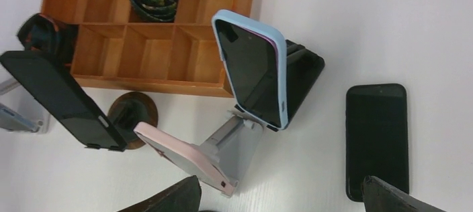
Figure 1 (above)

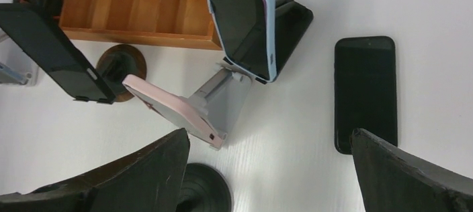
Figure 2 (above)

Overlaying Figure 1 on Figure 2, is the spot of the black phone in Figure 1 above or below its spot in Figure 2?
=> below
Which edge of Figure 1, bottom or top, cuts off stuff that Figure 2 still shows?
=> bottom
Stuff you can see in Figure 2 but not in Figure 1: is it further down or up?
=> down
